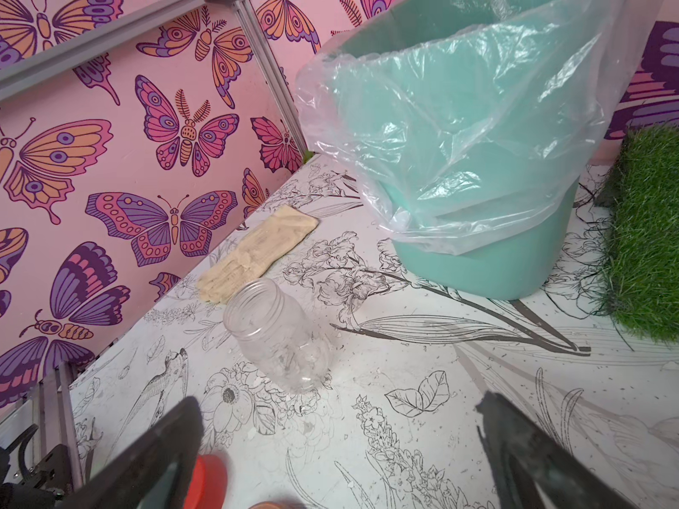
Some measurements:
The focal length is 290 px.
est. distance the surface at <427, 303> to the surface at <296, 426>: 20.3 centimetres.
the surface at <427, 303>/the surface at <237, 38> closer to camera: The surface at <427, 303>.
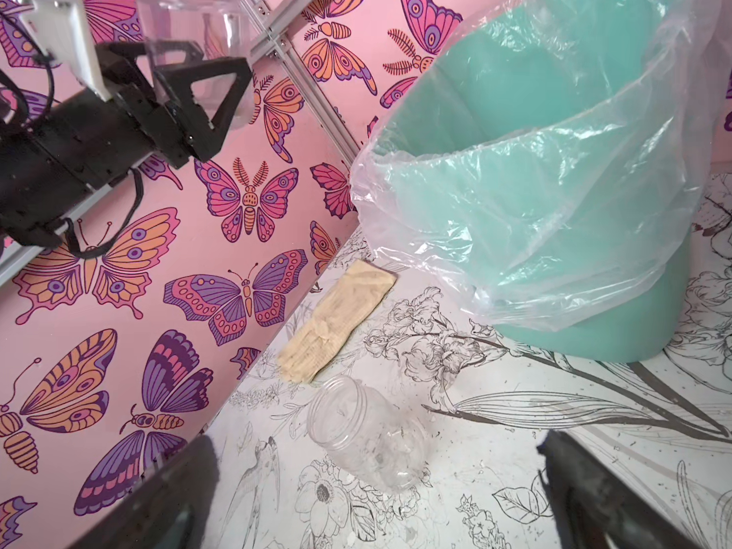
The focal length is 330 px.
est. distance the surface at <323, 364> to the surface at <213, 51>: 41.8 centimetres.
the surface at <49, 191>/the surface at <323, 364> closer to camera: The surface at <49, 191>.
